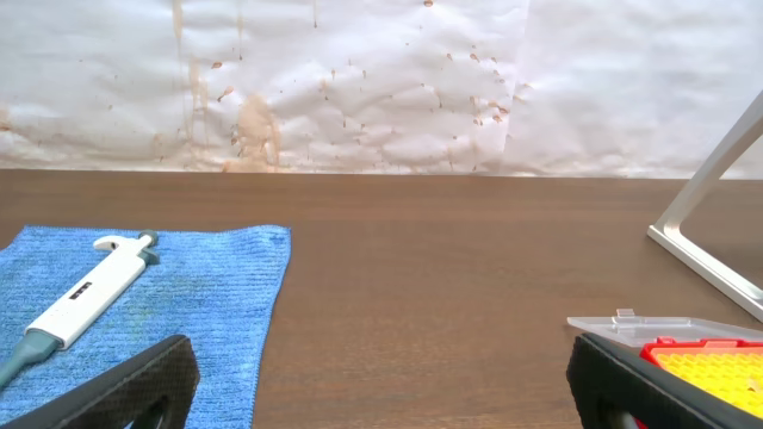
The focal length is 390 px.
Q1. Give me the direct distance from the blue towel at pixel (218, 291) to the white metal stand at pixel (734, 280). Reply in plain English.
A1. 523 mm or so.

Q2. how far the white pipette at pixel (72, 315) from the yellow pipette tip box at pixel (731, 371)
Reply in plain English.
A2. About 470 mm.

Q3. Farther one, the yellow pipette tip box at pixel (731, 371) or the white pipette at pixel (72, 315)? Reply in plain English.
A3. The white pipette, it's more distant.

